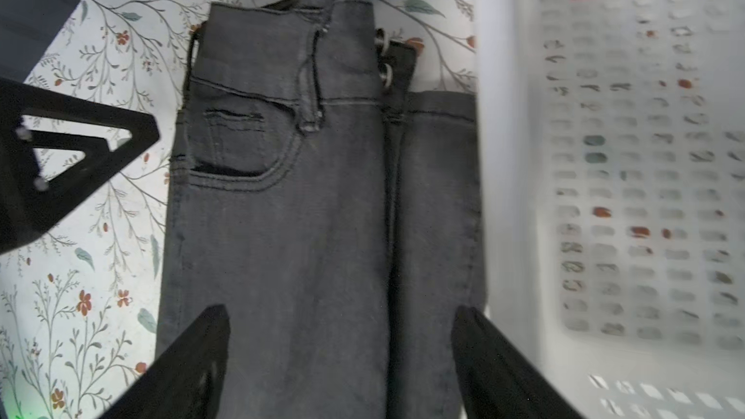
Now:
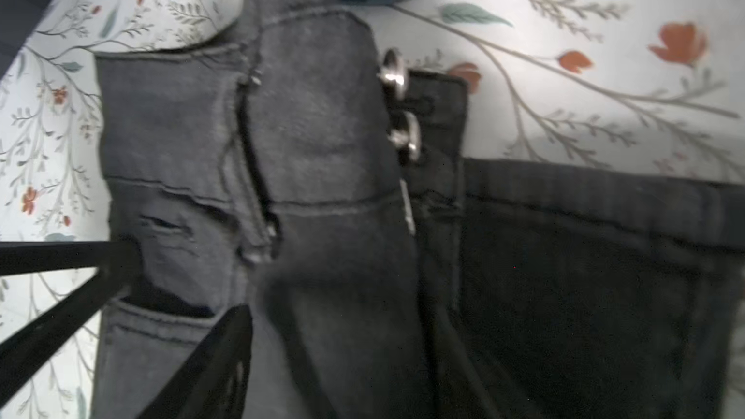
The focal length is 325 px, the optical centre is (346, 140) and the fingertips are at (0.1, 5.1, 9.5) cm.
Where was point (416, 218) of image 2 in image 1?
[383, 119]
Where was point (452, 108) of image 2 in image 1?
[406, 64]
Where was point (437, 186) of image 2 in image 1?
[393, 106]
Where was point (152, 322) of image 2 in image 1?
[218, 181]
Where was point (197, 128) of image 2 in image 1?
[281, 53]
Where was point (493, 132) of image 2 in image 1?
[427, 79]
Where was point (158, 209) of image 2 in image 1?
[236, 106]
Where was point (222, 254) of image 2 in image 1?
[285, 128]
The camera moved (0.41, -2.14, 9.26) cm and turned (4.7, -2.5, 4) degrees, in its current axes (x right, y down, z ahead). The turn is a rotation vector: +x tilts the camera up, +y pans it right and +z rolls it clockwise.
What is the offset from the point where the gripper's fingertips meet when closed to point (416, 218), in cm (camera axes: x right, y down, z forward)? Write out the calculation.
In image 1: (383, 119)
Lens distortion: small, but non-square pixels can throw off triangulation
Depth ≈ 10.8 cm
Right of the camera ≈ 2.3 cm
Down from the camera ≈ 2.4 cm
From the fingertips = (right, down, depth) - fingertips = (2.3, 2.4, 10.8) - (0.1, 5.1, 9.5) = (2.2, -2.7, 1.3) cm
Between the fingers? no
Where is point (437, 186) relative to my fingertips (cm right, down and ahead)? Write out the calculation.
In image 1: (393, 106)
Lens distortion: small, but non-square pixels can throw off triangulation
Depth ≈ 11.0 cm
Right of the camera = (x - centre x) · depth / focal length = (437 - 346) · 11.0 / 325 = 3.1 cm
Down from the camera = (y - centre y) · depth / focal length = (186 - 140) · 11.0 / 325 = 1.6 cm
From the fingertips = (right, down, depth) - fingertips = (3.1, 1.6, 11.0) - (0.1, 5.1, 9.5) = (3.0, -3.5, 1.5) cm
Between the fingers? no
